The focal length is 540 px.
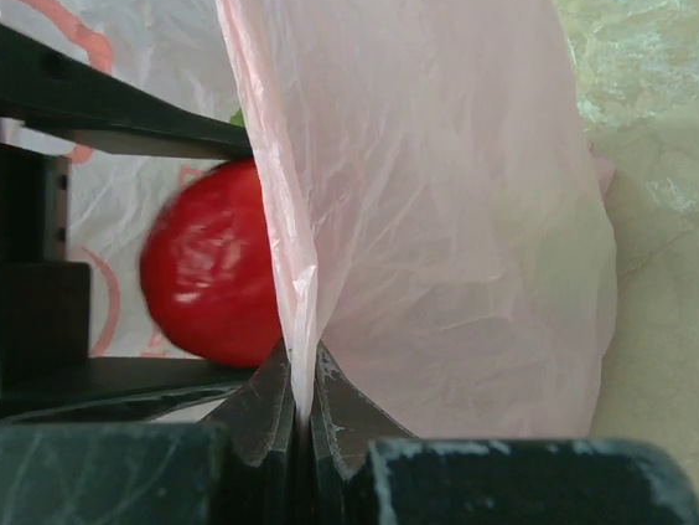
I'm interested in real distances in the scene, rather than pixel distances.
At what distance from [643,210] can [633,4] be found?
0.118m

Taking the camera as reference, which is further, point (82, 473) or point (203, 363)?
point (203, 363)

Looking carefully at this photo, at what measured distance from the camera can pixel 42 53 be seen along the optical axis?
135mm

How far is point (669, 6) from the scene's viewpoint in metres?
0.294

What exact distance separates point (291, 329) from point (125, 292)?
14.1 centimetres

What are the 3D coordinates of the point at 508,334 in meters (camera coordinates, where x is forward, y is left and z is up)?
(0.221, -0.063, -0.029)

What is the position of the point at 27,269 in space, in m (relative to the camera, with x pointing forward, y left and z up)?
(0.166, 0.104, -0.002)

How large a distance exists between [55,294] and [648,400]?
0.274 meters

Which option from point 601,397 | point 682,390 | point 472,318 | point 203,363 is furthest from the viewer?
point 601,397

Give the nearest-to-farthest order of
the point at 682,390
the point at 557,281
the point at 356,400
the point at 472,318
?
1. the point at 356,400
2. the point at 472,318
3. the point at 557,281
4. the point at 682,390

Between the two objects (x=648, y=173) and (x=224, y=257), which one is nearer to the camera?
(x=224, y=257)

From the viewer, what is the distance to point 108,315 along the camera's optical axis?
22.6cm

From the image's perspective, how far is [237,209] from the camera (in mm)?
166

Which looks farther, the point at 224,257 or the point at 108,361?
the point at 108,361

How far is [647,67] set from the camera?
0.298 m

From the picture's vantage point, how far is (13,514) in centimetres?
2.9

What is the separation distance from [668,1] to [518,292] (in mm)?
193

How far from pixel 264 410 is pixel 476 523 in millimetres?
63

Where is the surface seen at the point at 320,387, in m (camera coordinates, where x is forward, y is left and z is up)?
(0.102, 0.006, -0.024)

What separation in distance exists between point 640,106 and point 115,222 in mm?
275

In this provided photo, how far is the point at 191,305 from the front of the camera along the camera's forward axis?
16.8 cm

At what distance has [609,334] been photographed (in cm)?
28.5

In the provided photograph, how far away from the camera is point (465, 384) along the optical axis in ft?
0.672
